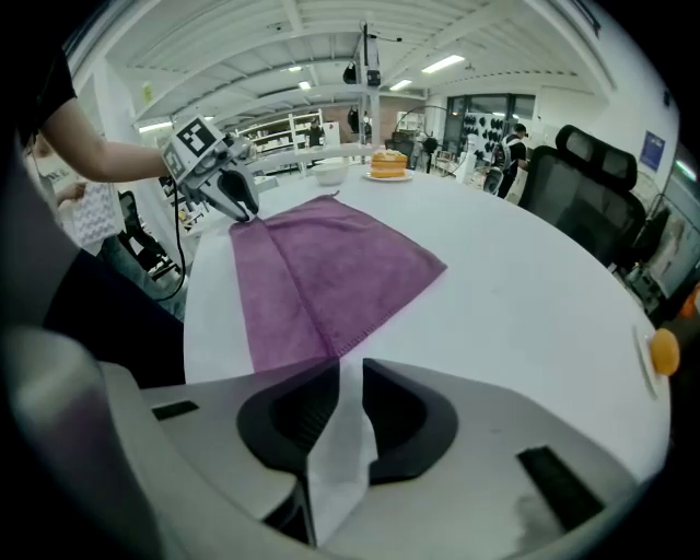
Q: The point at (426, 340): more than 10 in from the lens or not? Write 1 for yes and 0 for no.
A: 0
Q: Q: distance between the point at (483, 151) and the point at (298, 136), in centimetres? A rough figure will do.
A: 559 cm
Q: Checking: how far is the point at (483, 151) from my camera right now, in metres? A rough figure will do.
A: 3.08 m
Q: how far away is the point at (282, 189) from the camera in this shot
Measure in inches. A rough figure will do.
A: 17 in
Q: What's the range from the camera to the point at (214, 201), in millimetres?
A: 223 mm
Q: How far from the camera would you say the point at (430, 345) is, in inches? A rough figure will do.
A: 5 in
